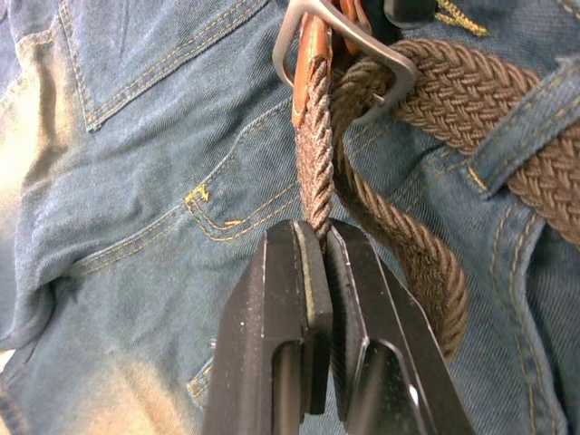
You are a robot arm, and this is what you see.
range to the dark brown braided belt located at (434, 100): 114 millimeters
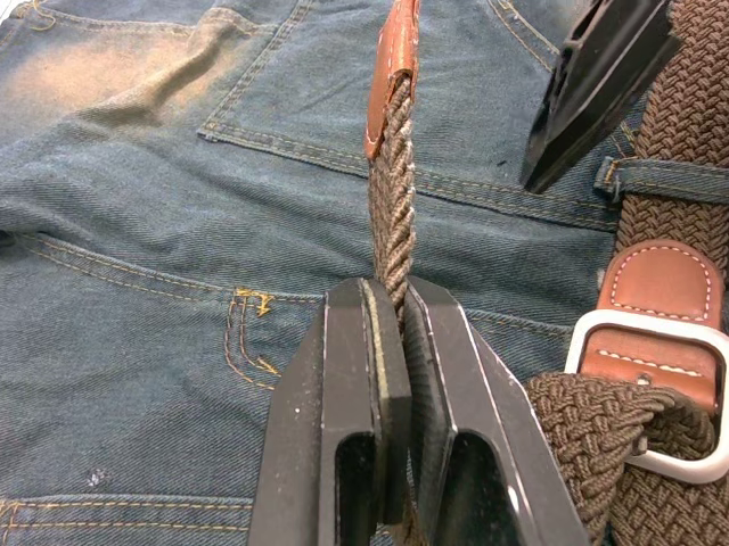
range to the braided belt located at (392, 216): 88 millimeters
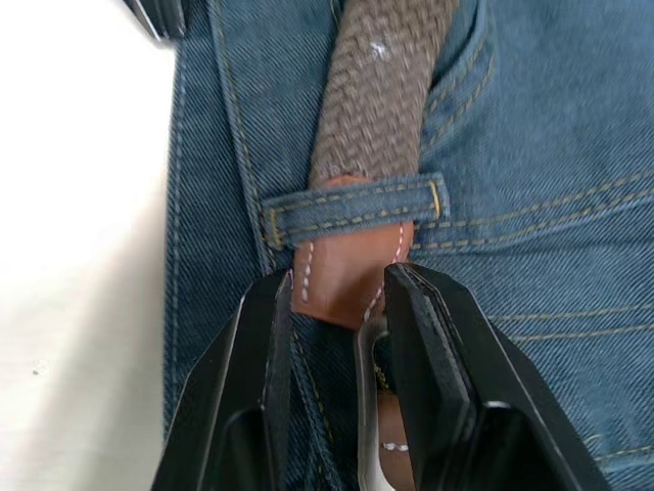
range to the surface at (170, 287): 106 millimeters
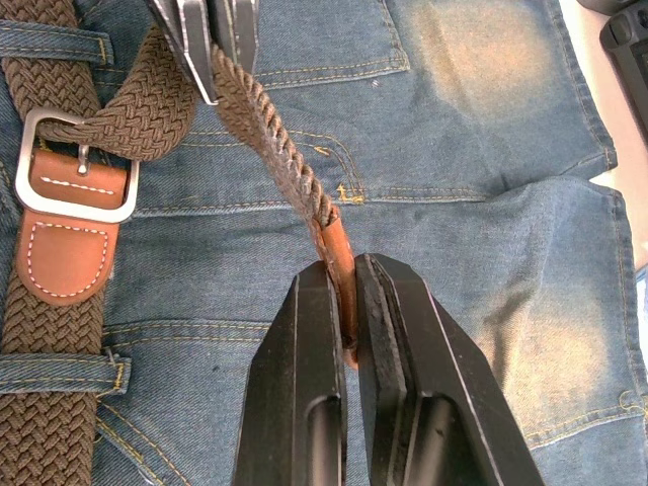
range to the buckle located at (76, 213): 159 millimeters
